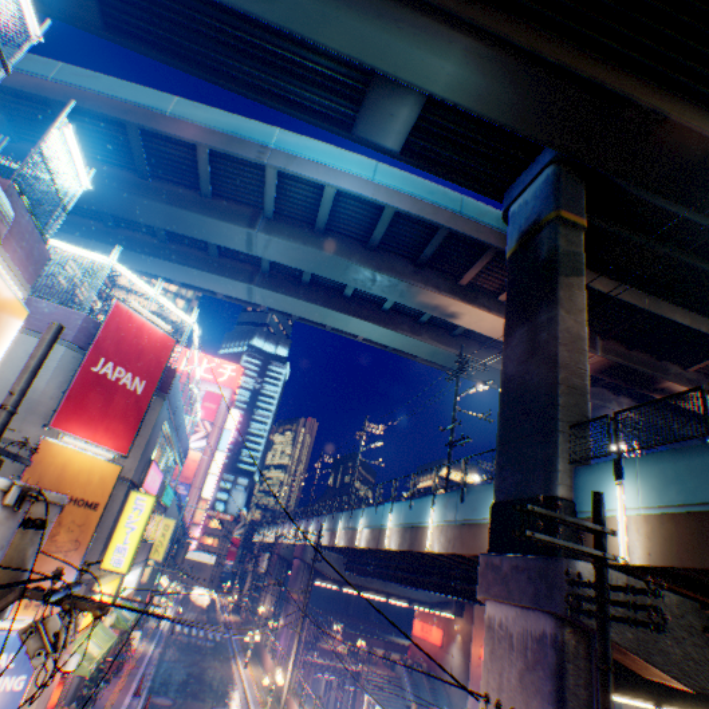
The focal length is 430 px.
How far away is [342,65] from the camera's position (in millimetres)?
17809

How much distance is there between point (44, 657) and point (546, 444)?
12841 millimetres

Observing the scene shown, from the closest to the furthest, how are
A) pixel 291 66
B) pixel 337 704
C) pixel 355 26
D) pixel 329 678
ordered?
pixel 355 26
pixel 291 66
pixel 337 704
pixel 329 678

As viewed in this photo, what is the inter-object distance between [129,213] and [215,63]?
9.88m

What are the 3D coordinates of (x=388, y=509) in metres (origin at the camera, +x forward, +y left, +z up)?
(25.00, -1.90, -9.08)

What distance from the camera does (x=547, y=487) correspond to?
12.8 metres

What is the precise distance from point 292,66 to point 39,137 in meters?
15.0

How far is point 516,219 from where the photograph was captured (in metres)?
20.0

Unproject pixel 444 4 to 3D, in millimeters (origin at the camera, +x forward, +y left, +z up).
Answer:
(14357, -2881, 11366)

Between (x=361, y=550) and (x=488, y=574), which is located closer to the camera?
(x=488, y=574)

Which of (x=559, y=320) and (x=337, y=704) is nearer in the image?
(x=559, y=320)

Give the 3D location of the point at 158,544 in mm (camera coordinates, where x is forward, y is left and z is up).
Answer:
(26173, 12382, -12029)

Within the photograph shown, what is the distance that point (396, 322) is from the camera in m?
30.3

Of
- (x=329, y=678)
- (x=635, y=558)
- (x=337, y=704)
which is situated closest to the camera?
(x=635, y=558)

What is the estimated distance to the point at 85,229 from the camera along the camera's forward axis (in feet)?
90.1

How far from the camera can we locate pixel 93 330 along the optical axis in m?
12.8

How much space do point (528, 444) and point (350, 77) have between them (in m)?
16.2

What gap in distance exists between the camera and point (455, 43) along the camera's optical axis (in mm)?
14982

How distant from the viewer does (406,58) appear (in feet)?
51.3

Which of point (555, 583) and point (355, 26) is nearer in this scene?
point (555, 583)

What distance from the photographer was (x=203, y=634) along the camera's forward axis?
125 feet

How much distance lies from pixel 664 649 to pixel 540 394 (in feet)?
23.1

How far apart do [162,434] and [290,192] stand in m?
14.0
